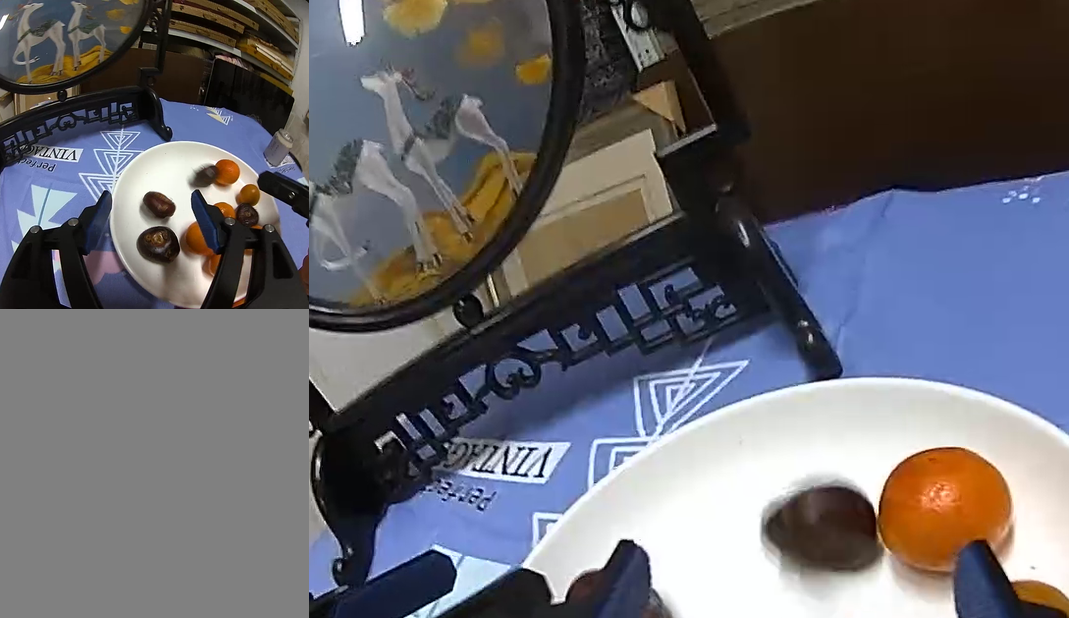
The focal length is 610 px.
Camera-to-point x=328, y=511 range?
(a) 251 mm
(b) 375 mm
Answer: (b) 375 mm
what is distance of point x=920, y=593 to the camera
(a) 182 mm
(b) 108 mm
(c) 63 mm
(d) 37 mm
Answer: (a) 182 mm
Is point x=400, y=109 more than 200 mm from where the picture was taken?
(a) No
(b) Yes
Answer: (b) Yes
Depth reading at point x=635, y=379?
(a) 628 mm
(b) 412 mm
(c) 177 mm
(d) 270 mm
Answer: (b) 412 mm
